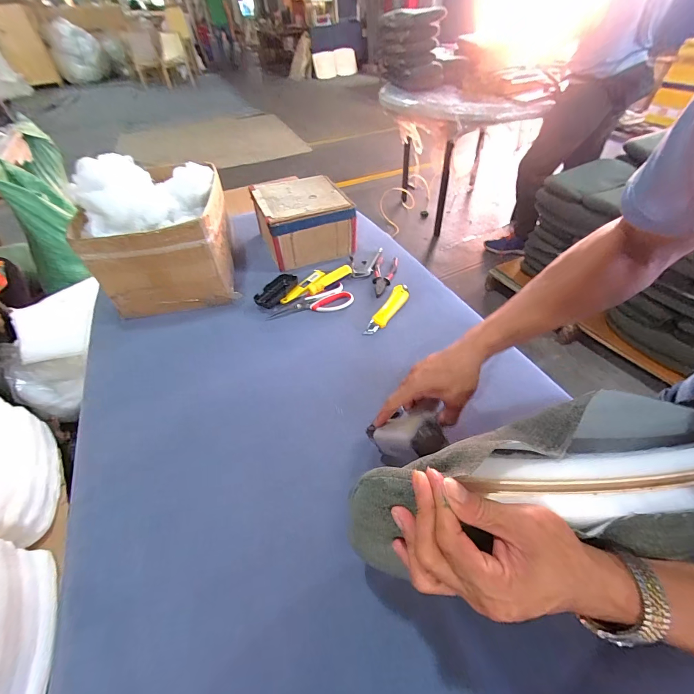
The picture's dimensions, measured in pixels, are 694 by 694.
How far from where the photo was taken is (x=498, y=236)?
90.73 inches

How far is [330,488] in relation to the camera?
465 mm

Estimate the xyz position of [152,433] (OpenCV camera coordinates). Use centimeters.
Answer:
(-31.3, 13.9, 53.7)

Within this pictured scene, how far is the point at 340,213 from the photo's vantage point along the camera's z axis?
0.790 meters

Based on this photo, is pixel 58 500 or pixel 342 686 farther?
pixel 58 500

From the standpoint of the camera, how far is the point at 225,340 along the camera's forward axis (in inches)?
26.59

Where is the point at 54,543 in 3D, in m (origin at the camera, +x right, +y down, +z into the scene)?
(-0.854, 0.575, 0.974)

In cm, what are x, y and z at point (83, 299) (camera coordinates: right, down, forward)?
(-119.7, -21.4, 151.6)

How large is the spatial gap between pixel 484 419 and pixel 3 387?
63.04 inches

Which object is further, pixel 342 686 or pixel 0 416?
pixel 0 416

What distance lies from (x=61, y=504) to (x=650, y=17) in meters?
2.855

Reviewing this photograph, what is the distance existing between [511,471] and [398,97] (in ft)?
7.225

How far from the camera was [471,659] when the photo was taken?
1.129 feet

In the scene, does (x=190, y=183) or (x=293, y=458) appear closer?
(x=293, y=458)

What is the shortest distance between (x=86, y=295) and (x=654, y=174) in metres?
1.924

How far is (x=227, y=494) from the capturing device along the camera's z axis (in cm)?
45.7

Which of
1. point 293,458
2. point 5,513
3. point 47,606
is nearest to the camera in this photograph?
point 293,458

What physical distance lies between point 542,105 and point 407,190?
1105mm

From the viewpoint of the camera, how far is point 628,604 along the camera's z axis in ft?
0.712

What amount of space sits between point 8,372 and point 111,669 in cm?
132.6

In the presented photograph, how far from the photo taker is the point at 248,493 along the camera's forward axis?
18.06 inches

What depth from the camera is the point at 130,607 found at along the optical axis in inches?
15.05

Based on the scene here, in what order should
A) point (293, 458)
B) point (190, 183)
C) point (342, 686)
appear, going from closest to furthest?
point (342, 686), point (293, 458), point (190, 183)
